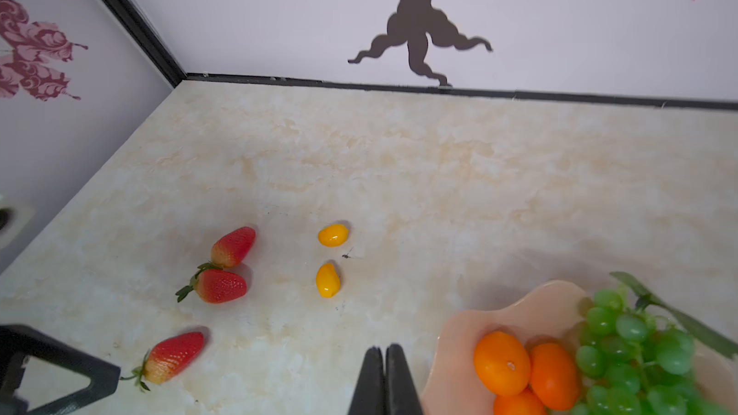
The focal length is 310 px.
With respect to the strawberry at [169, 357], is the fruit bowl at [541, 318] on the right or the left as seen in the photo? right
To place the small orange fruit at [502, 363] at the strawberry at [169, 357], which direction across the image would it travel, left or right? left
Hey, quick question: would the small orange fruit at [502, 363] be too wide for the gripper if the fingers open to 3 cm? yes
